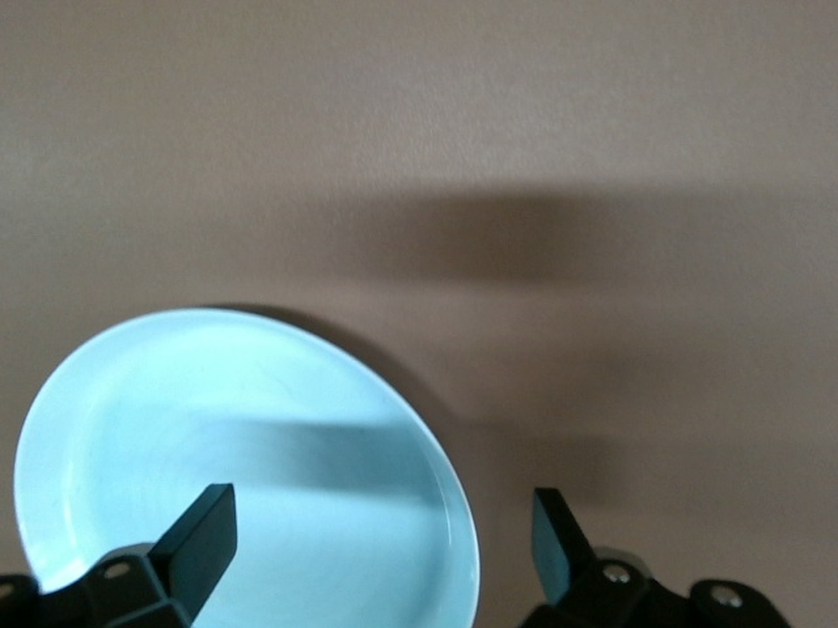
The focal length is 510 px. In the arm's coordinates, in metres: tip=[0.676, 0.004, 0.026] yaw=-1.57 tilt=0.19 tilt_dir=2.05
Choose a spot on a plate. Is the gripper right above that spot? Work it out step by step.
Plate: pixel (178, 402)
Where the gripper would land: (402, 468)
Error right in the image ~ -0.088 m
Error up in the image ~ 0.020 m
Image right, in the arm's axes = (cos(yaw), sin(yaw)) = (cos(-1.57), sin(-1.57)) = (0.001, -1.000)
Image up, in the arm's axes = (-sin(yaw), cos(yaw)) = (1.000, 0.001)
Move = error right * image right + error up * image up = -0.088 * (0.001, -1.000) + 0.020 * (1.000, 0.001) = (0.020, 0.088) m
New position = tip + move = (0.676, 0.004) + (0.020, 0.088) = (0.696, 0.092) m
Length of the move = sqrt(0.020**2 + 0.088**2) = 0.090 m
Lined up (within 0.02 m)? 0.090 >= 0.02, so no
